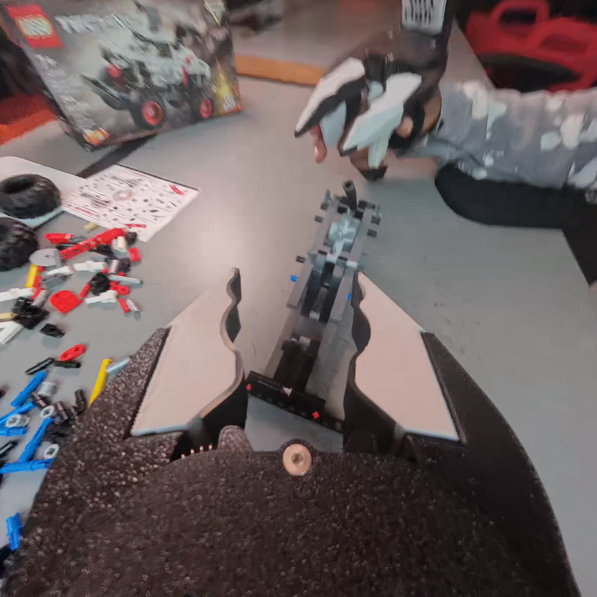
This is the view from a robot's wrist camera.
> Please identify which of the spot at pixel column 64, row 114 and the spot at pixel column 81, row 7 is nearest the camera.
the spot at pixel column 81, row 7
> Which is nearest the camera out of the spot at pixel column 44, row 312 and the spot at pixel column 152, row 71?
the spot at pixel column 44, row 312
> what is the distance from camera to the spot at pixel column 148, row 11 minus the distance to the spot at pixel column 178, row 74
about -55mm
